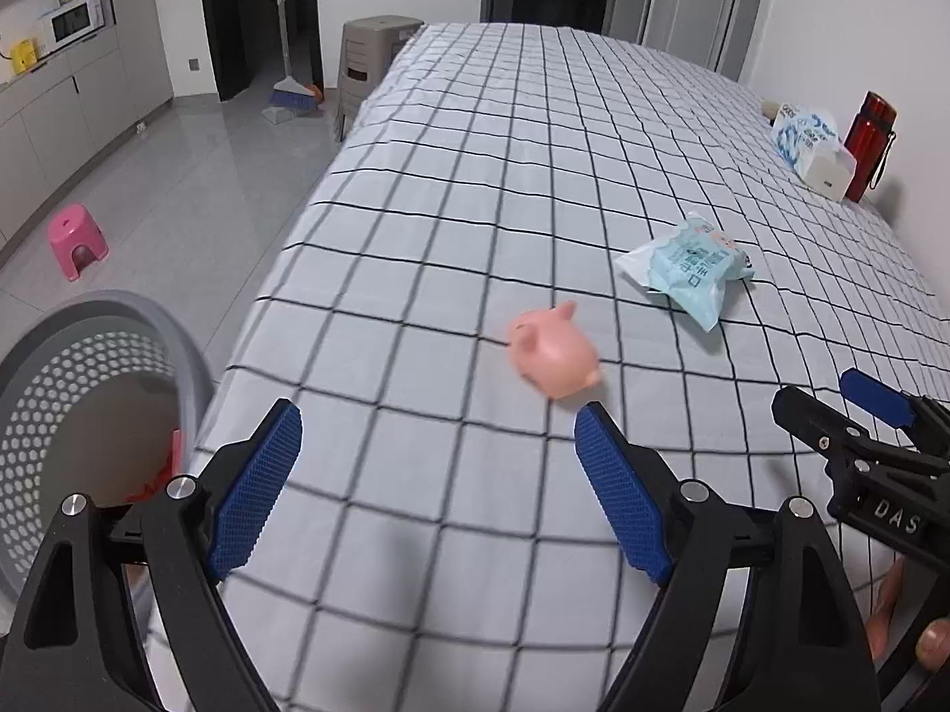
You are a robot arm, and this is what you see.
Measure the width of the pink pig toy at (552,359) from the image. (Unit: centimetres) 3.7 centimetres.
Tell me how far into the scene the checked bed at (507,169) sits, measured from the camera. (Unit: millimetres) 323 millimetres.
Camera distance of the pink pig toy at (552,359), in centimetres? 17.4 centimetres.
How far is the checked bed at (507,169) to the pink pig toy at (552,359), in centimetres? 19.8 centimetres.
